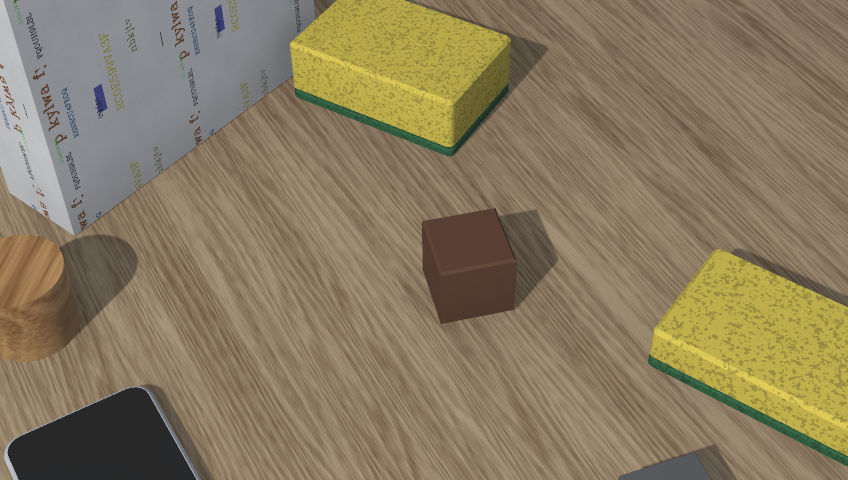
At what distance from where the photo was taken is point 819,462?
22.48 inches

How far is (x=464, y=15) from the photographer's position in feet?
2.662

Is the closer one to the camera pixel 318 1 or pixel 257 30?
pixel 257 30

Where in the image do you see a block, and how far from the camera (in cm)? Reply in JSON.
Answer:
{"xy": [468, 265], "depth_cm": 60.6}

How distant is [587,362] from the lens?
2.010 ft

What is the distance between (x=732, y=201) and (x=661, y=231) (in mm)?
48

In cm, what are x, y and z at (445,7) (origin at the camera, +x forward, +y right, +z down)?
(81.8, 1.4, -15.2)

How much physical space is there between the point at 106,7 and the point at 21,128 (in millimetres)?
77

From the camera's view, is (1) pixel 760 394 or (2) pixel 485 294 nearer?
(1) pixel 760 394

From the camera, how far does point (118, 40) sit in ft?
2.085

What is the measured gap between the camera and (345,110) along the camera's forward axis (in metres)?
0.738

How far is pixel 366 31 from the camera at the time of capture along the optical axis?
733 millimetres

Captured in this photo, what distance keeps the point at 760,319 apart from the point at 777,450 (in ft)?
0.204

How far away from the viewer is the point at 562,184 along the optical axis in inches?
27.57

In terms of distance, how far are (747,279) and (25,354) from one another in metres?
0.355

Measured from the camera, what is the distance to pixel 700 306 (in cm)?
60.2

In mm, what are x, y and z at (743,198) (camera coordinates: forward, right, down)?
(691, 176, -23)

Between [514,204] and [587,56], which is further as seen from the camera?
[587,56]
